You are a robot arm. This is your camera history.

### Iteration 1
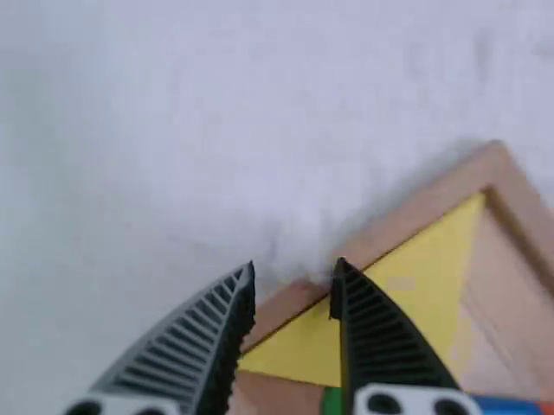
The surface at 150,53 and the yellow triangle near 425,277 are 12 centimeters apart.

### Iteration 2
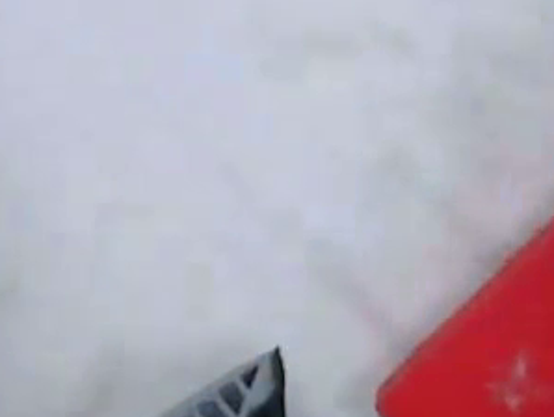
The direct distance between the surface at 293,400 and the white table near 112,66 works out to 6 centimeters.
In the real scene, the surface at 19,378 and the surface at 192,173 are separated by 4 centimeters, point to point.
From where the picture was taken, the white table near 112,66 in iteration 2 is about 12 centimeters away.
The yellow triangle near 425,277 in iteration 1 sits 13 centimeters from the camera.
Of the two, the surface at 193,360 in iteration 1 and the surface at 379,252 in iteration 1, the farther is the surface at 379,252 in iteration 1.
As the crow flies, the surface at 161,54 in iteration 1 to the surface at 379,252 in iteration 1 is 10 centimeters.
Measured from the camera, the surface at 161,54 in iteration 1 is 13 centimeters away.
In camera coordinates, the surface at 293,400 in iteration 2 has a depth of 13 centimeters.
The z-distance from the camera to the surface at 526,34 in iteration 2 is 11 centimeters.
